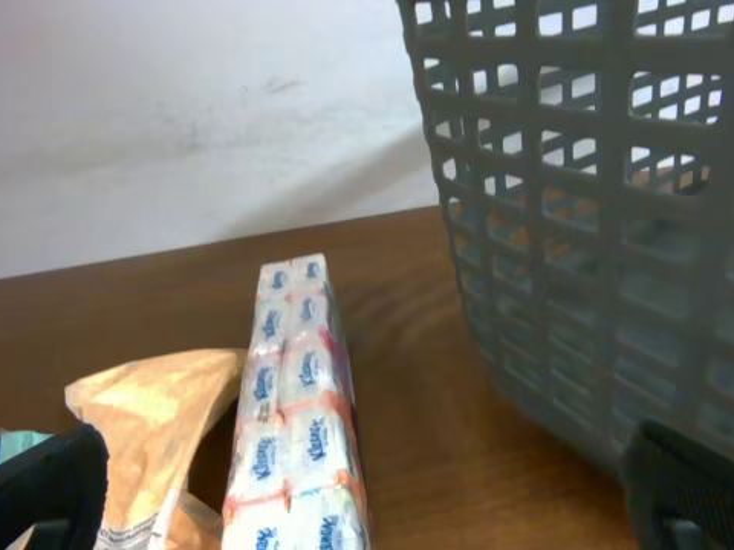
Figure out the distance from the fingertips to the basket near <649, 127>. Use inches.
4.7 in
